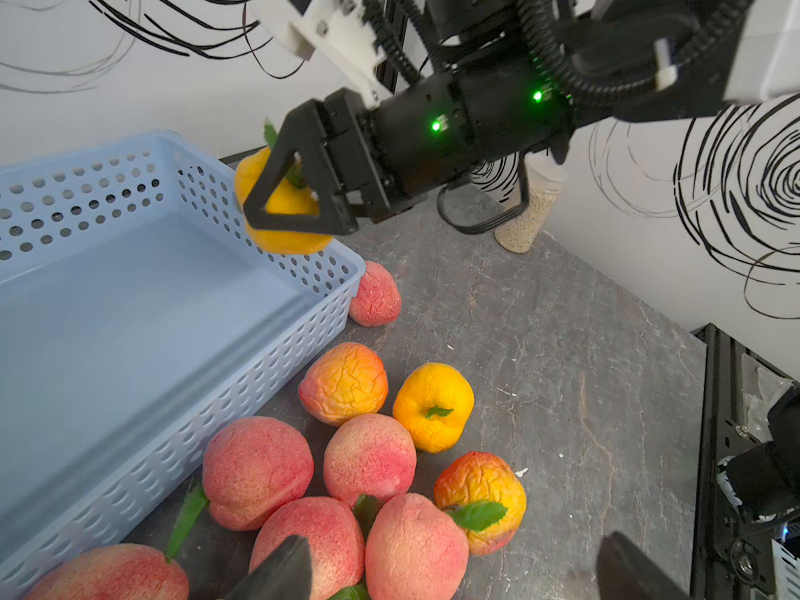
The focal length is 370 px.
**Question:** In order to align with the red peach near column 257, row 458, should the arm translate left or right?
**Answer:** My answer: left.

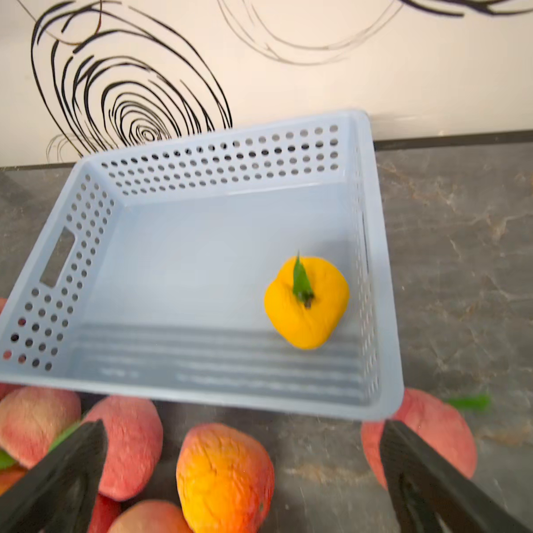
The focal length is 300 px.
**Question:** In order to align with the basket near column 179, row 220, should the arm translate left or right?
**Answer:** My answer: left.

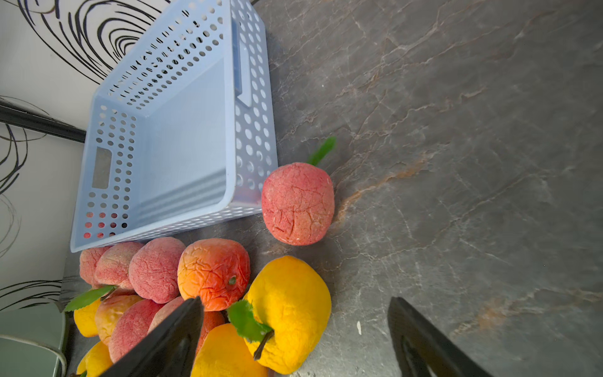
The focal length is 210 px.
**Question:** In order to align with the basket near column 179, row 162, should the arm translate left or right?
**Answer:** My answer: left.

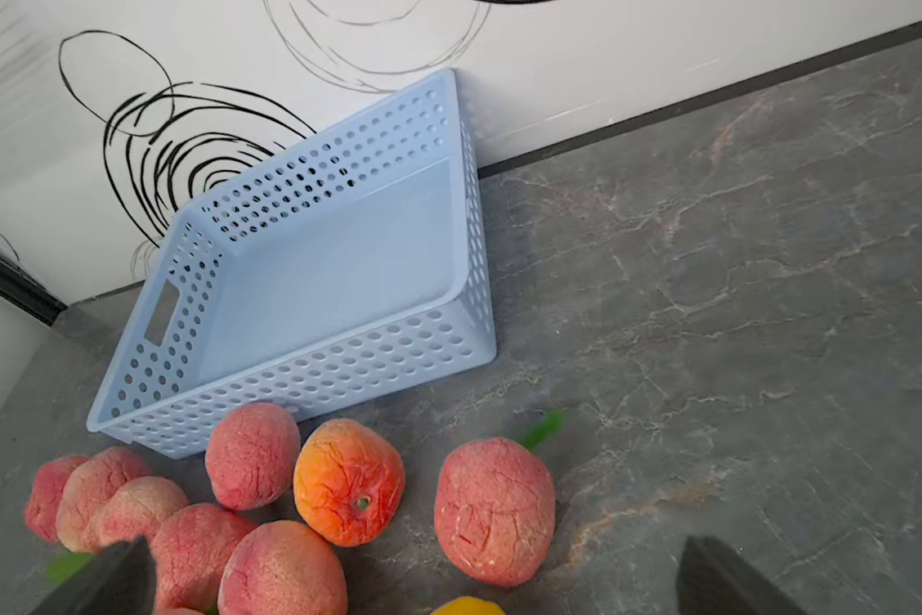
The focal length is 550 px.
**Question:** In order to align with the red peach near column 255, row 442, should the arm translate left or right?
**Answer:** My answer: left.

